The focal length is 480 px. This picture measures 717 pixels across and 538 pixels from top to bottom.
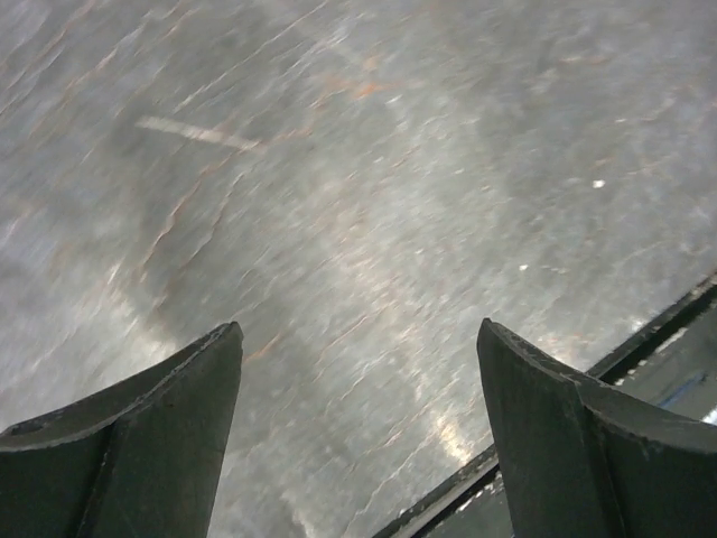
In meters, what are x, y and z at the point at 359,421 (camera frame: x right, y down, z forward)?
(0.001, 0.111, 0.349)

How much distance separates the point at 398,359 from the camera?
1.155ft

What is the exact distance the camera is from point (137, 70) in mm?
260

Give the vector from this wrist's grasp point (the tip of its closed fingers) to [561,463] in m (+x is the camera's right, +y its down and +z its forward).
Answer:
(0.036, 0.015, -0.064)

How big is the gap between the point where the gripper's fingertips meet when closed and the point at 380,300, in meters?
0.190

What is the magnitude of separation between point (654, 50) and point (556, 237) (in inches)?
6.99

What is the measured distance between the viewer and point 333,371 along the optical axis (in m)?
0.335

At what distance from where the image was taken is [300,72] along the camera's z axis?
0.291 metres

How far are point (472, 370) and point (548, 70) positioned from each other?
23.6 centimetres

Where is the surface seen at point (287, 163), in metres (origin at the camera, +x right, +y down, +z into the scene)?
(-0.044, -0.065, 0.298)

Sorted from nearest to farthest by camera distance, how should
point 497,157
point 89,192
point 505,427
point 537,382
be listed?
point 537,382 → point 505,427 → point 89,192 → point 497,157

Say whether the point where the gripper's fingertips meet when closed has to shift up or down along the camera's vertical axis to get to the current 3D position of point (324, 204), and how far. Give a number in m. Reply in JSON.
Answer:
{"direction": "up", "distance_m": 0.061}

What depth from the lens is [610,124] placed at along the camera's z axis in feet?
1.274

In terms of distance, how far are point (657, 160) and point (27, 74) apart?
0.461m

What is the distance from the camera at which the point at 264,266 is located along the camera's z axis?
0.304 meters

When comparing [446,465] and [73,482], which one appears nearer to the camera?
[73,482]

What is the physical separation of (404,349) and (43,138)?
256 millimetres

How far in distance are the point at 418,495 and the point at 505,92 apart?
316 mm

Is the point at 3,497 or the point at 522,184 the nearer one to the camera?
the point at 3,497

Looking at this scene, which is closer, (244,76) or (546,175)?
(244,76)

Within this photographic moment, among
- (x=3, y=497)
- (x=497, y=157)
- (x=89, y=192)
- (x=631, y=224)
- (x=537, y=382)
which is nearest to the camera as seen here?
(x=3, y=497)

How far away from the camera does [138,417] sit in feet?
0.262

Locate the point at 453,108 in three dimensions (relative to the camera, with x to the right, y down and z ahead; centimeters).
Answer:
(6.6, -11.2, 33.3)

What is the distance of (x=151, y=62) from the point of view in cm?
26.1

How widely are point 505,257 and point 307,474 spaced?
0.218m

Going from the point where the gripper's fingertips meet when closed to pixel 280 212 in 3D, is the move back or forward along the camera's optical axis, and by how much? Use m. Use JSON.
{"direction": "forward", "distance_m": 0.153}

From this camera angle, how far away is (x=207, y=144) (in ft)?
0.916
